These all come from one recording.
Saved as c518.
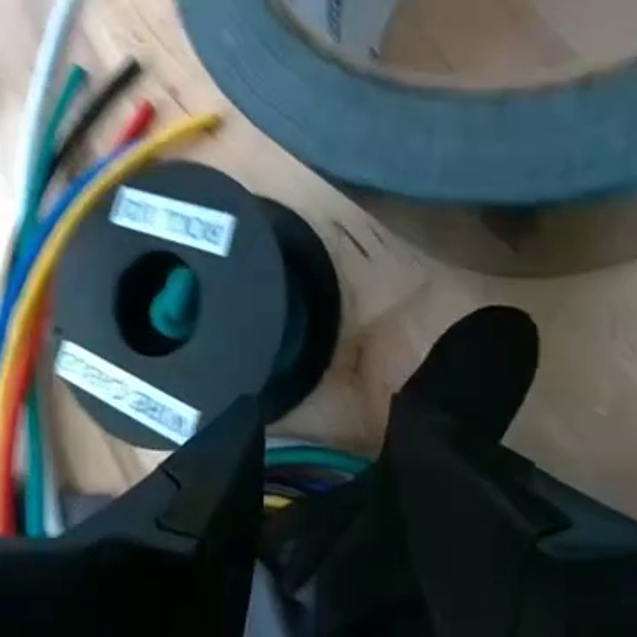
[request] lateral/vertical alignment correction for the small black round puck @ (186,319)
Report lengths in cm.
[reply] Centering the claw on the small black round puck @ (186,319) means moving it 3.2 cm to the left and 0.8 cm up.
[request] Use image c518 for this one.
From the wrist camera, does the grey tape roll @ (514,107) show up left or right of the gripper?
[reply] Horizontally, the grey tape roll @ (514,107) is offset from the gripper to the right.
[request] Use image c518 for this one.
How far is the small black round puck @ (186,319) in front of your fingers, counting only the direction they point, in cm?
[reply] Depth-wise, along the approach, the small black round puck @ (186,319) lies in front of the fingers by 2.8 cm.
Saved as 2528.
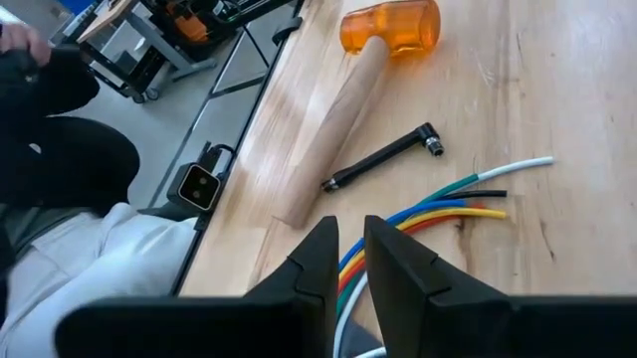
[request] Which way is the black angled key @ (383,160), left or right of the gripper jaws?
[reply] Relative to the gripper, the black angled key @ (383,160) is on the right.
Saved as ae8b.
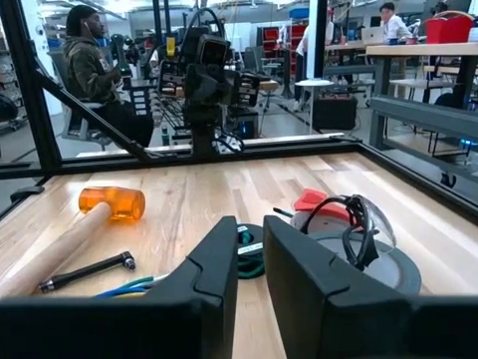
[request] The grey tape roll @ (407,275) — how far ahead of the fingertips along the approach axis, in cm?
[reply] Along where the gripper points, the separation between its tips and the grey tape roll @ (407,275) is 10.5 cm.
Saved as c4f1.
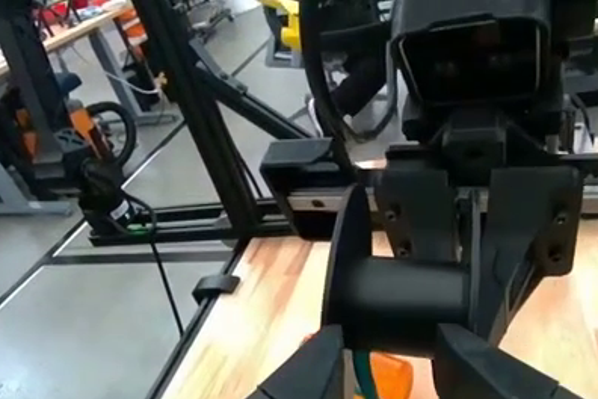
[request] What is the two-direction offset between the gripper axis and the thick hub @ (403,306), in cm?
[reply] Relative to where the gripper currently aims, the thick hub @ (403,306) lies 0.6 cm to the right and 0.1 cm up.
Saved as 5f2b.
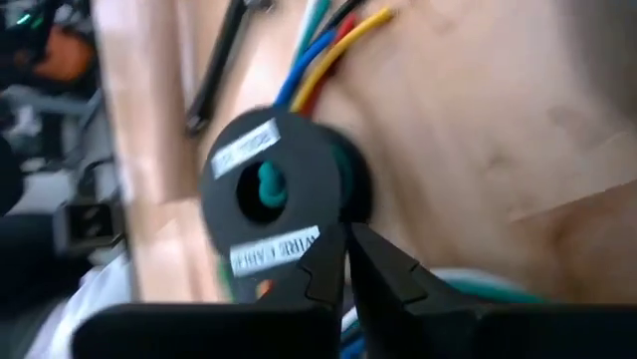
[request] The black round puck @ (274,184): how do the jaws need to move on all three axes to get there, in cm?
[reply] Reaching the black round puck @ (274,184) means the fingers travel 2.7 cm to the left, 1.0 cm up and 1.7 cm forward.
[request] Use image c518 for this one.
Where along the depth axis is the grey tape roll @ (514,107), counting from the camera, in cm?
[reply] The camera sees the grey tape roll @ (514,107) at a depth of 6.0 cm.
